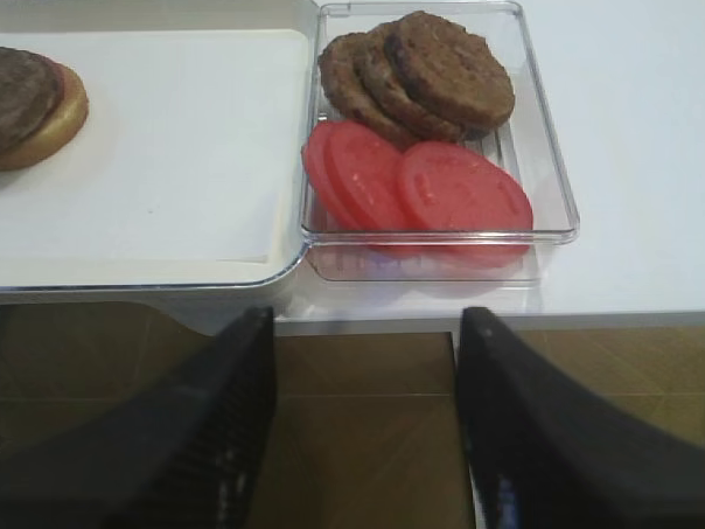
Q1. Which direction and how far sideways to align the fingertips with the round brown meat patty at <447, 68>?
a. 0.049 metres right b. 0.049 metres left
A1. a

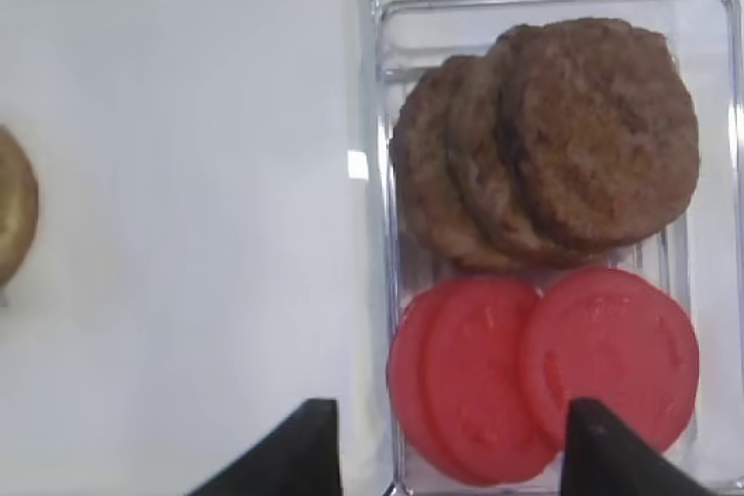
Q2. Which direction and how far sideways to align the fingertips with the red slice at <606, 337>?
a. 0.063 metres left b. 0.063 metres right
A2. b

